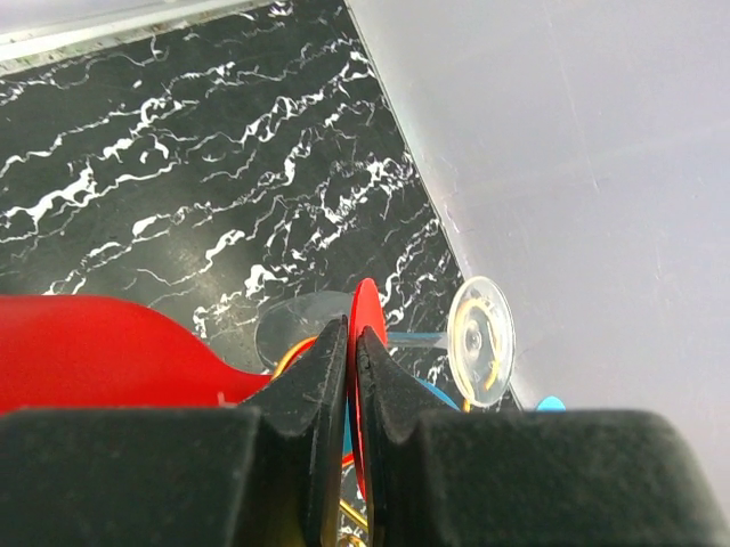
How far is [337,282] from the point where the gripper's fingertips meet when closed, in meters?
0.427

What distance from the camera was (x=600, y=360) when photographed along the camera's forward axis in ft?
2.505

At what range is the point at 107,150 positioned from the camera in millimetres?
392

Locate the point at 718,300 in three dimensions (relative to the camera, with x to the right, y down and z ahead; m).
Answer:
(0.496, 0.033, 0.606)

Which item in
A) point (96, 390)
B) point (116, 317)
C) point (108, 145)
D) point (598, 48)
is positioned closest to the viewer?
point (96, 390)

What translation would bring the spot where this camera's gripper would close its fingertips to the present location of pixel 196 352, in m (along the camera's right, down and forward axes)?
(-0.062, 0.011, 0.027)

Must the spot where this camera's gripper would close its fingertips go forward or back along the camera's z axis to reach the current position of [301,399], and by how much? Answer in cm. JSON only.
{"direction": "back", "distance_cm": 6.6}

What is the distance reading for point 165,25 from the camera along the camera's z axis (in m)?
0.440

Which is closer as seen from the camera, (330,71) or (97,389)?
(97,389)

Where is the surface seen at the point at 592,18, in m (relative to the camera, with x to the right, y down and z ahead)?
(0.273, -0.298, 0.511)

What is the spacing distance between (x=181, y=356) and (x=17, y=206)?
0.273m

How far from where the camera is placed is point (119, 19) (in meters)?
0.410

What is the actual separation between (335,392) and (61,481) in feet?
0.211

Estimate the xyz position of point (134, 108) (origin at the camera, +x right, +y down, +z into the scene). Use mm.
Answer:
(-207, -156, 411)

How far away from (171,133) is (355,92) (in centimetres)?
28.5

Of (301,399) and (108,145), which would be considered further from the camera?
(108,145)

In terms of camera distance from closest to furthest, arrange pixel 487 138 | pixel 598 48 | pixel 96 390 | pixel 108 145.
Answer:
pixel 96 390 → pixel 108 145 → pixel 598 48 → pixel 487 138

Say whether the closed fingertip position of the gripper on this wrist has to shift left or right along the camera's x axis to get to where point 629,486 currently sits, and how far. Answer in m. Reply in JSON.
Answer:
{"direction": "right", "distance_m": 0.020}

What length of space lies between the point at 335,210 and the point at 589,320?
46.6 centimetres

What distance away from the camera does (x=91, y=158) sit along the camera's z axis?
38.3 centimetres

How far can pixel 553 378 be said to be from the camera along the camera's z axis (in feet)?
2.770

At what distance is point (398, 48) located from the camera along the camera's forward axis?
25.55 inches

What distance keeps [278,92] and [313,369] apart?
0.500m

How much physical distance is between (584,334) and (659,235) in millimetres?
218

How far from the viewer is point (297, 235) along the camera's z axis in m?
0.534

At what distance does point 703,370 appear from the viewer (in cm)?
67.5

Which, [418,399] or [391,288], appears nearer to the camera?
[418,399]
